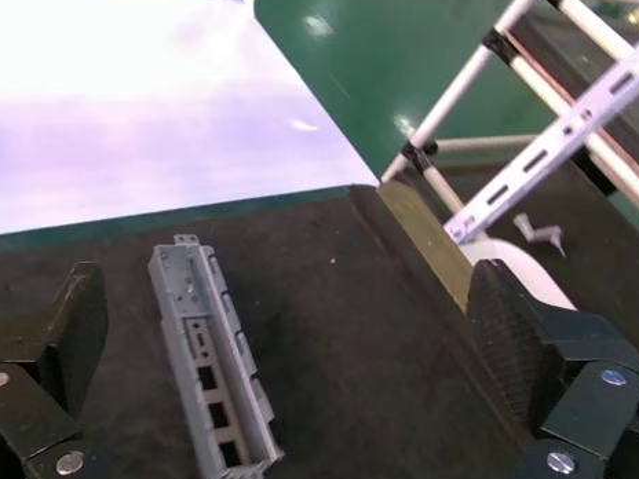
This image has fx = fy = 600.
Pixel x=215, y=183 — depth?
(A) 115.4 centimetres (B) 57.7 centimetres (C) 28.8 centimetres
B
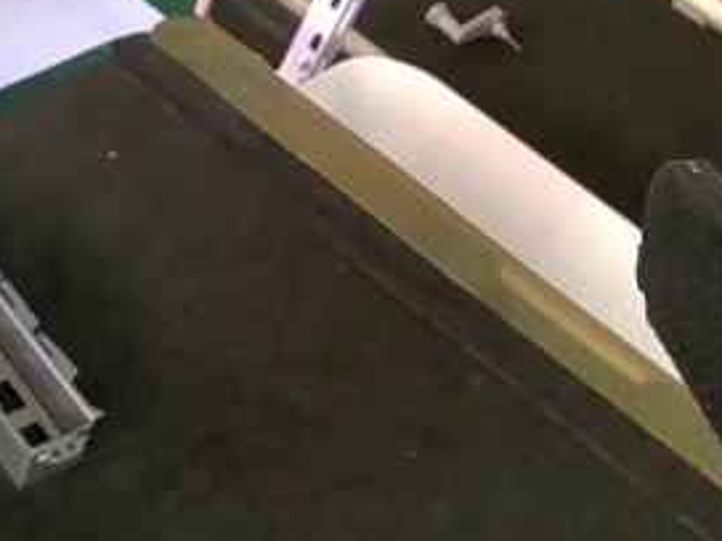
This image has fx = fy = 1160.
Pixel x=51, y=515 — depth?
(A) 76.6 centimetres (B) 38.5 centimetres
B
